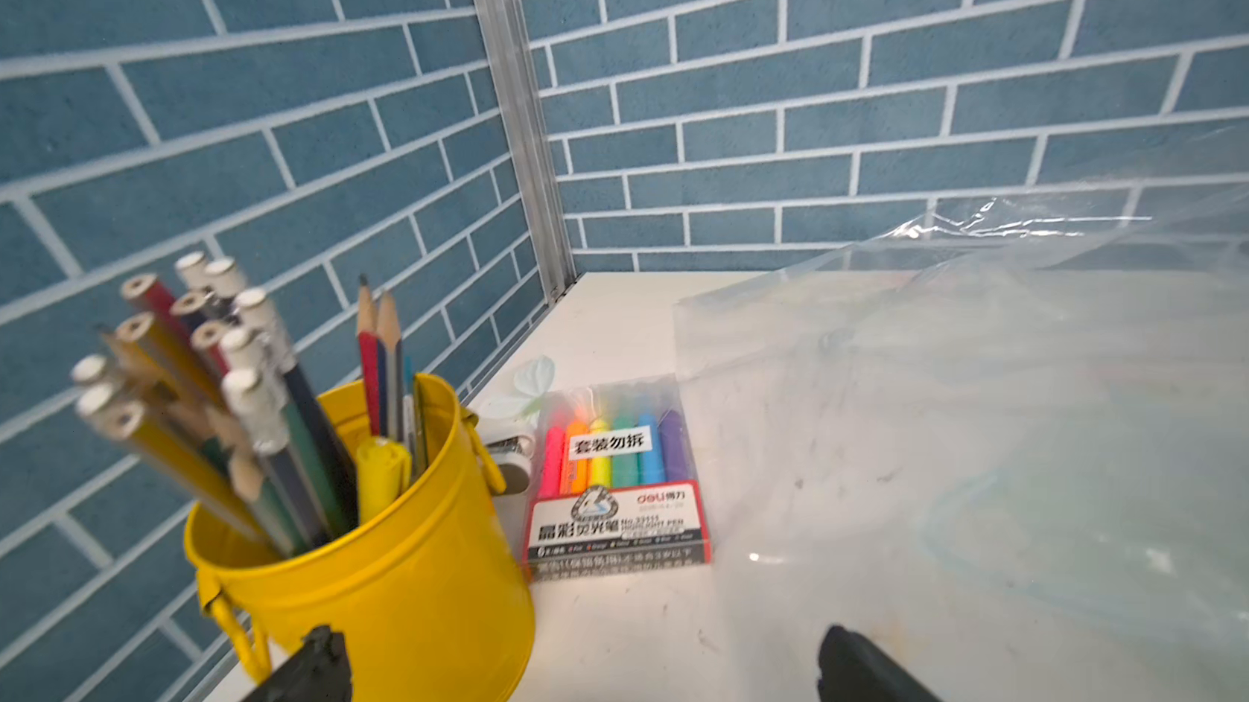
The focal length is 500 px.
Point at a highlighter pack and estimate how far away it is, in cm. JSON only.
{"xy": [615, 499], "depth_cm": 27.0}
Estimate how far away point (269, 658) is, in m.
0.080
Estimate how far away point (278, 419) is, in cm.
11.9
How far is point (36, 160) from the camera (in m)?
0.228
